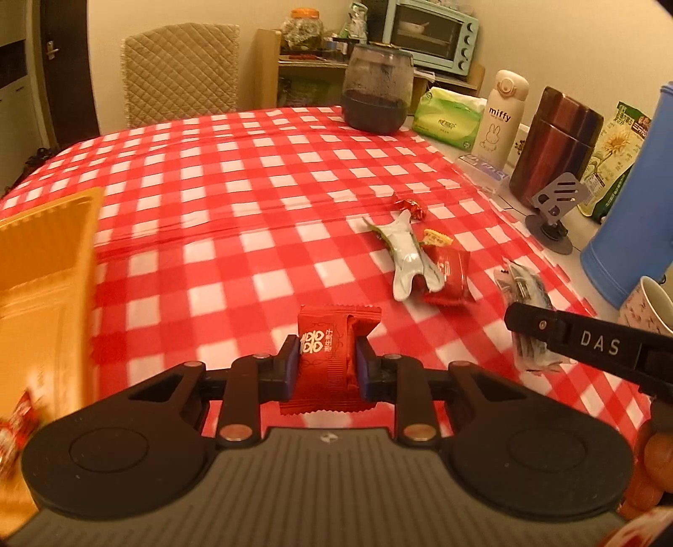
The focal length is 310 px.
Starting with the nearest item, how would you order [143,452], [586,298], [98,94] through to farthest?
[143,452] → [586,298] → [98,94]

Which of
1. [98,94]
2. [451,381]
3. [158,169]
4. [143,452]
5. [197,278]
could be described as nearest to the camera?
[143,452]

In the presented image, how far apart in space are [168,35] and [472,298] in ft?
3.85

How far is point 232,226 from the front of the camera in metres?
0.30

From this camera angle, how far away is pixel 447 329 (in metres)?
0.24

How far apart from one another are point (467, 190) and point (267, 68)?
35.26 inches

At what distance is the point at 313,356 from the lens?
0.13 m

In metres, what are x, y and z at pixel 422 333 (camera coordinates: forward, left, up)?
(0.235, -0.074, -0.054)

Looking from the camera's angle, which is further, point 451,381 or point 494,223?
point 494,223

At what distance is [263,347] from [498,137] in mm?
489

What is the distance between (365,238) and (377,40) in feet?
3.59

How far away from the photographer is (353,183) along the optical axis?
38.3 centimetres

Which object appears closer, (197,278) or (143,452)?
(143,452)

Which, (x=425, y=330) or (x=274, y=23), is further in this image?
(x=274, y=23)

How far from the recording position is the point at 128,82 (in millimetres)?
785

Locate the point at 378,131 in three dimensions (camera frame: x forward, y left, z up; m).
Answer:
(0.521, -0.090, 0.240)

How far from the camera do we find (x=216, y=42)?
84.4 centimetres

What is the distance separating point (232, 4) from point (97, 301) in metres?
1.29

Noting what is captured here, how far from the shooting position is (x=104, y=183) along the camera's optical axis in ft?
1.12

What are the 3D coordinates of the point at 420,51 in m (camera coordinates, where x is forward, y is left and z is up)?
(1.016, -0.376, 0.870)

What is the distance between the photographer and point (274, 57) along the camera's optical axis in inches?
32.89

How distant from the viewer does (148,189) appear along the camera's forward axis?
0.34m
